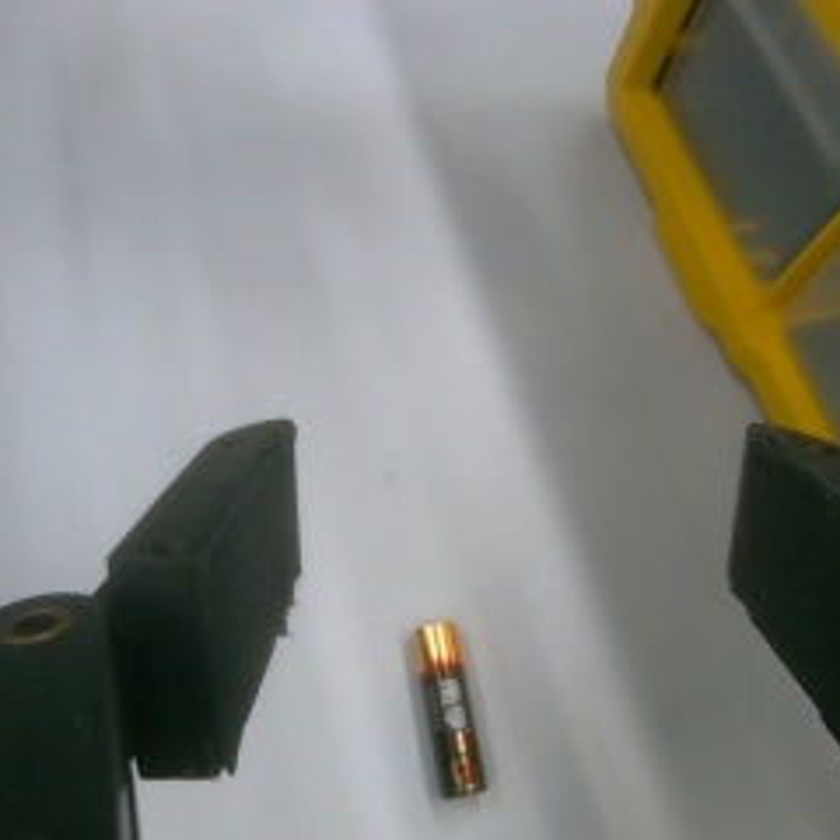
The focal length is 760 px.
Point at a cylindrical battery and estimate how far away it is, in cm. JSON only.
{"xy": [439, 656], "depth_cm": 22.4}
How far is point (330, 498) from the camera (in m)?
0.25
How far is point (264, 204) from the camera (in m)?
0.30
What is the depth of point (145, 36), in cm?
32.9
